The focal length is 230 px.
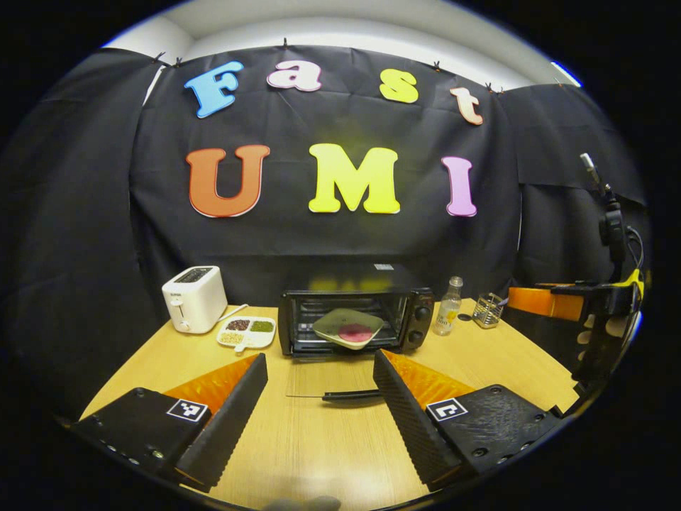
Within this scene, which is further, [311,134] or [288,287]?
[311,134]

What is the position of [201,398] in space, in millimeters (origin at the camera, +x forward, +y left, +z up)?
(70, 63, -76)

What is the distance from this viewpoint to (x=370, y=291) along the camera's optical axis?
42.9cm

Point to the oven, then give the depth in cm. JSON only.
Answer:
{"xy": [354, 280], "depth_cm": 48.7}

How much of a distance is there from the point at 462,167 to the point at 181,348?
119.3 cm

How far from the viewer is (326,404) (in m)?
0.33

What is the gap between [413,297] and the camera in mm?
436

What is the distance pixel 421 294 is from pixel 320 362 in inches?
10.65

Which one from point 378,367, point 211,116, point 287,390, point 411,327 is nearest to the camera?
point 378,367

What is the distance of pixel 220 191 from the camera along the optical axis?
0.67 metres

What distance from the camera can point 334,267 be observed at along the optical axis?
1.924ft

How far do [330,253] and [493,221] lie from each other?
2.490 feet

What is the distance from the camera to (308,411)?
30.3 cm

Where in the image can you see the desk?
(325,440)

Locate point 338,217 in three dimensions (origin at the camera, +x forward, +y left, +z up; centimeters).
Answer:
(76.4, 0.5, 14.7)

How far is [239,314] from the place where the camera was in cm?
60.8

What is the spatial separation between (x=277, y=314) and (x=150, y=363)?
0.40m

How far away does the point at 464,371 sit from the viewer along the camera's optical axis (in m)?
0.39

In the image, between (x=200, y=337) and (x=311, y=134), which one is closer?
(x=200, y=337)
